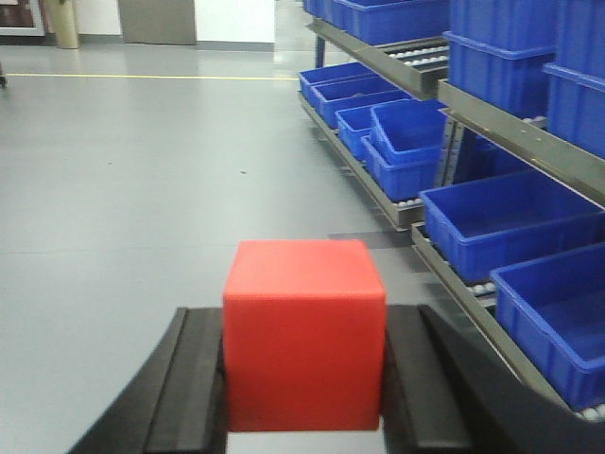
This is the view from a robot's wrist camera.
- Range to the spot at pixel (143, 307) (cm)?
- I'd estimate 157.8 cm.
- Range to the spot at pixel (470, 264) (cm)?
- The depth is 139.4 cm.
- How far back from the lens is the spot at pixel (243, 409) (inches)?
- Close to 4.1 in.
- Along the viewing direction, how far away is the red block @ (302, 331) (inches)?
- Close to 3.7 in.
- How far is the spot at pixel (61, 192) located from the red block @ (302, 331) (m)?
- Best guess: 2.459 m.
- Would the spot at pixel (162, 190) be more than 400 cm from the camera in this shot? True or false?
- False.
